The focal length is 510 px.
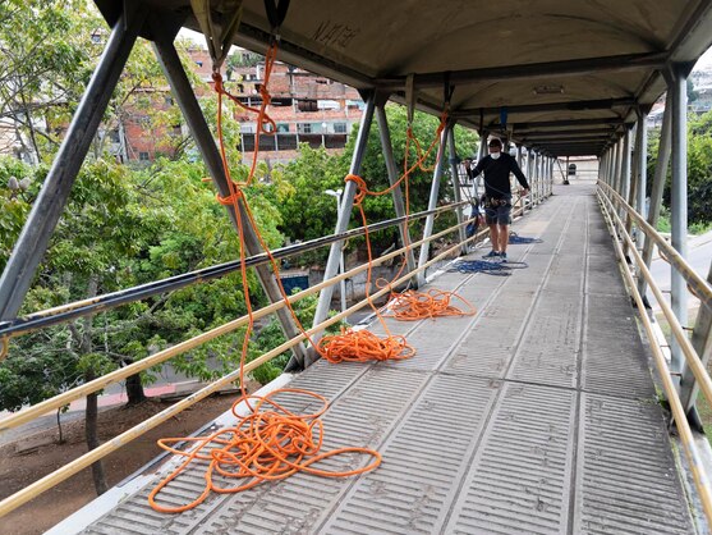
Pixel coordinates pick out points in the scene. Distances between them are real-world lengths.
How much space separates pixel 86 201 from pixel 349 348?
5029mm

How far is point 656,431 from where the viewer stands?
278 cm

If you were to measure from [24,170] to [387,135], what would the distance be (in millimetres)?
4835

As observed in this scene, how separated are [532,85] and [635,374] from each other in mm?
4575

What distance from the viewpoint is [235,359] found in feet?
36.4

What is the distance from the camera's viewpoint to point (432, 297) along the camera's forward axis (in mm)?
5769

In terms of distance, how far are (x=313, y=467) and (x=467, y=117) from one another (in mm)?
6675

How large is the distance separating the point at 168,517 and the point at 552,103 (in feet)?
25.4

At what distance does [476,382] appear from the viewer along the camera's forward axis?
356cm

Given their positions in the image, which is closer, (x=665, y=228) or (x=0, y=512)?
(x=0, y=512)

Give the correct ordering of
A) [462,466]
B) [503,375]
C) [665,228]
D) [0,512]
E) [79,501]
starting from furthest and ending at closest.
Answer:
[665,228] > [79,501] > [503,375] > [462,466] > [0,512]

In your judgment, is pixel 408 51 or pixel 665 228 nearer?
pixel 408 51

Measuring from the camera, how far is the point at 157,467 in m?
2.61

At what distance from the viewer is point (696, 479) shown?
5.78ft

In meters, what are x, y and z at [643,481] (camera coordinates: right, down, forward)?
(1.32, 0.99, 2.36)

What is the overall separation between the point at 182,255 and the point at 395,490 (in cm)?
1236

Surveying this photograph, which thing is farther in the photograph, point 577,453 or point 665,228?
point 665,228

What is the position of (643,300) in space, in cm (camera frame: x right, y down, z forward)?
(286, 32, 511)

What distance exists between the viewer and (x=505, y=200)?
7.34 m

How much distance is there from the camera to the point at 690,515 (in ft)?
6.97

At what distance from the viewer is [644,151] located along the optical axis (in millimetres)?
6921

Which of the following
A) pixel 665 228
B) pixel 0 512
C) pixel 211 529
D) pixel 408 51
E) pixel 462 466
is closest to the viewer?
pixel 0 512

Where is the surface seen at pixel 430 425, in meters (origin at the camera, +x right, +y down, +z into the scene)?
(0.43, 0.91, 2.95)
